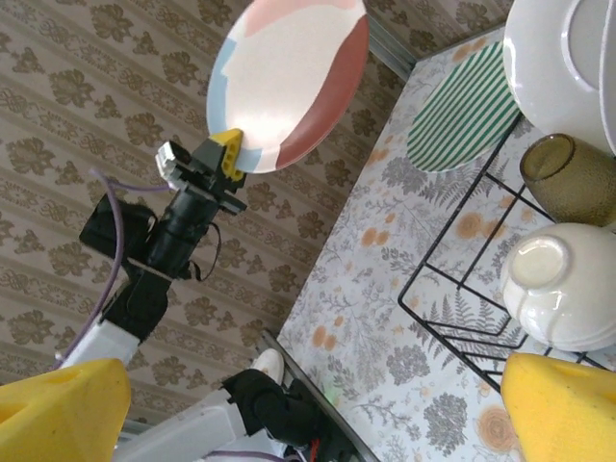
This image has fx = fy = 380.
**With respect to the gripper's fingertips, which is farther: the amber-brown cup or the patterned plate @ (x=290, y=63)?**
the patterned plate

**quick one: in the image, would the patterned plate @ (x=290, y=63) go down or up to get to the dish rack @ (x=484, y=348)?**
down

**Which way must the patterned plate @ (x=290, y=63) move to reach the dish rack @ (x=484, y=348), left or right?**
right

